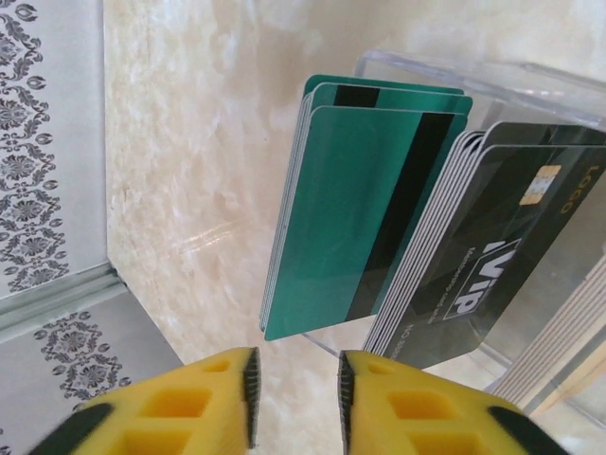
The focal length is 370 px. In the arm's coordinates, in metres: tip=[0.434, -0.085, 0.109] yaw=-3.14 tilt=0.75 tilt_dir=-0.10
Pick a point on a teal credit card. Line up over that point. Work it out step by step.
Teal credit card: pixel (356, 161)
Going straight down, the gripper lands at: (366, 315)
Error right in the picture ≈ -0.008 m
Error up in the picture ≈ 0.046 m
Picture right, in the arm's axes = (cos(yaw), sin(yaw)) = (cos(-3.14), sin(-3.14)) = (-1.000, -0.002)
Picture up, in the arm's axes = (-sin(yaw), cos(yaw)) = (0.002, -1.000)
Move = error right × picture right + error up × picture up = -0.008 × (-1.000, -0.002) + 0.046 × (0.002, -1.000) = (0.008, -0.046) m
Target = tip + move = (0.434, -0.085) + (0.008, -0.046) = (0.442, -0.131) m
Distance to move = √(0.008² + (-0.046)²) = 0.047 m
Lined up to begin with (within 0.02 m)? 0.047 ≥ 0.02, so no
